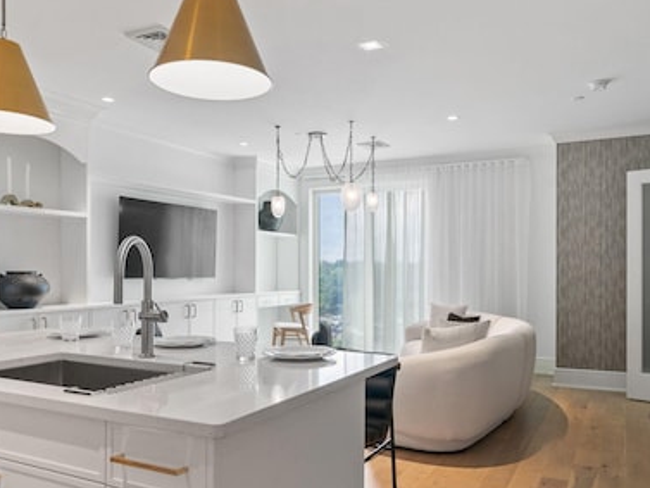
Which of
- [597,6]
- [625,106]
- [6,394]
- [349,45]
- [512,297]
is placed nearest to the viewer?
[6,394]

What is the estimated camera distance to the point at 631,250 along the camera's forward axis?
17.0ft

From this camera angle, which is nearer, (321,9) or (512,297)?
(321,9)

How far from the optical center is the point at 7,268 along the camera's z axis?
473 centimetres

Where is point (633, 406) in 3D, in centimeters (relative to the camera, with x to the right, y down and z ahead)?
(273, 143, 493)

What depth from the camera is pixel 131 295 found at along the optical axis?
6.09 metres

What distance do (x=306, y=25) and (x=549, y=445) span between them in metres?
3.15

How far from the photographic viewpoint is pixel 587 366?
225 inches

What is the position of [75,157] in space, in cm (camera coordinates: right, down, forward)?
(-210, -72, 500)

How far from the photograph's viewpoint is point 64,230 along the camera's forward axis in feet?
17.0

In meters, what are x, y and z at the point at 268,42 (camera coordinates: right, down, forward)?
(-0.33, -1.20, 3.50)

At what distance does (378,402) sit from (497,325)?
9.25ft

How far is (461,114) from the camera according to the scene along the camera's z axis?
5141 mm

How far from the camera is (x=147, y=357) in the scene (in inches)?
82.1

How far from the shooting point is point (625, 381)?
18.0 feet

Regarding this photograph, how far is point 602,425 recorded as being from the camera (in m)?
4.35

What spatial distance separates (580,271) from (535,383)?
4.13ft

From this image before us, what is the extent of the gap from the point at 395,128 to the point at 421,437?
10.2 ft

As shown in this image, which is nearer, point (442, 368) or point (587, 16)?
point (587, 16)

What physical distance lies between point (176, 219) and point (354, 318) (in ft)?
8.67

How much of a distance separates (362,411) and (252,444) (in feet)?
2.13

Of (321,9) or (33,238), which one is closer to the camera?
(321,9)

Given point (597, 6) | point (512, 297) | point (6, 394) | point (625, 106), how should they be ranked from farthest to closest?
point (512, 297) > point (625, 106) > point (597, 6) > point (6, 394)
